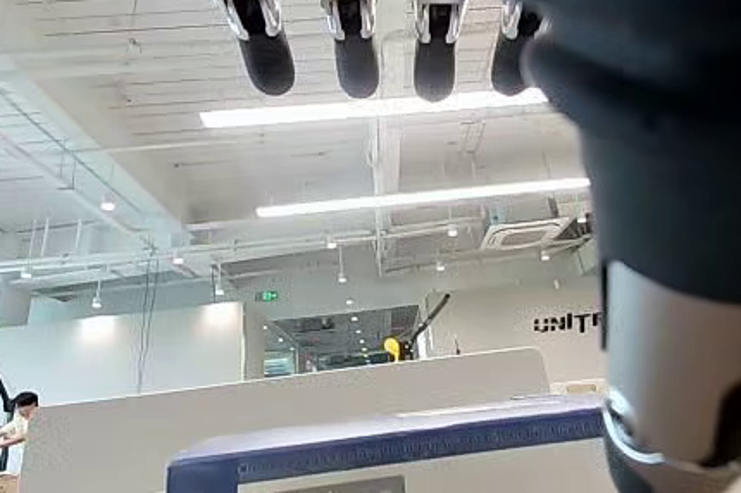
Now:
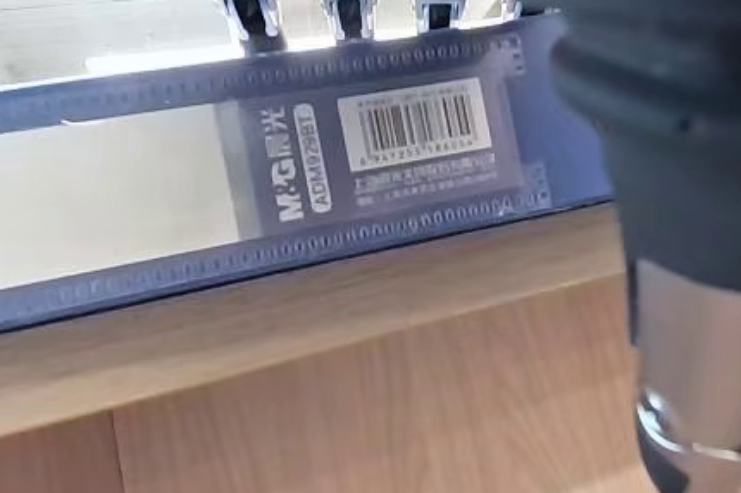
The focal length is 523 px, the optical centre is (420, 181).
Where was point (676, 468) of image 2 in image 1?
on the gripper
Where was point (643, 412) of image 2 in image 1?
on the gripper
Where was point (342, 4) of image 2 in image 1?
on the gripper
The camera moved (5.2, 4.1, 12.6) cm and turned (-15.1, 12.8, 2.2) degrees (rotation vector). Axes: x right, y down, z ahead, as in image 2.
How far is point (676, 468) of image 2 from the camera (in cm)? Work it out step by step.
Same point in image 1: it moves with the camera, so can't triangulate
Depth by eye: about 8.2 cm
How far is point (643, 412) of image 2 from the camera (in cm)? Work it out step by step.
Same point in image 1: it moves with the camera, so can't triangulate
Depth by eye: about 8.2 cm
